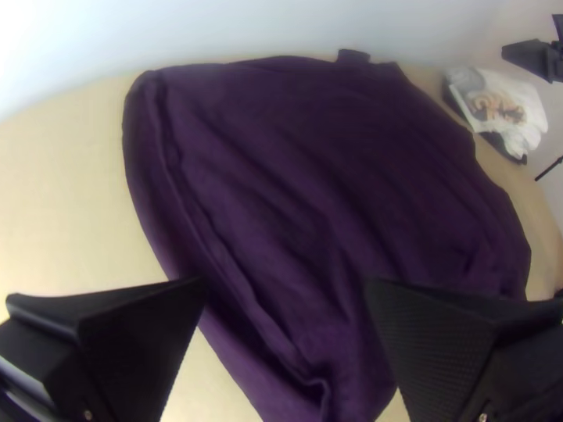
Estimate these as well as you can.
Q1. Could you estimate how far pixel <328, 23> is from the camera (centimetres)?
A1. 50.3

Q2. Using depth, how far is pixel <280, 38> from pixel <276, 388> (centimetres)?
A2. 61.3

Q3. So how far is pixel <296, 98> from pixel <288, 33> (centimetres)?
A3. 26.5

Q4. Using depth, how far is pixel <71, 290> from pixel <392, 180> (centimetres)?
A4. 38.2

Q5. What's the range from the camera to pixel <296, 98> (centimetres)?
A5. 36.3

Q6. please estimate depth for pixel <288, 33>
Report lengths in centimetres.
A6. 50.0

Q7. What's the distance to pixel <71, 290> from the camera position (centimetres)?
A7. 18.5

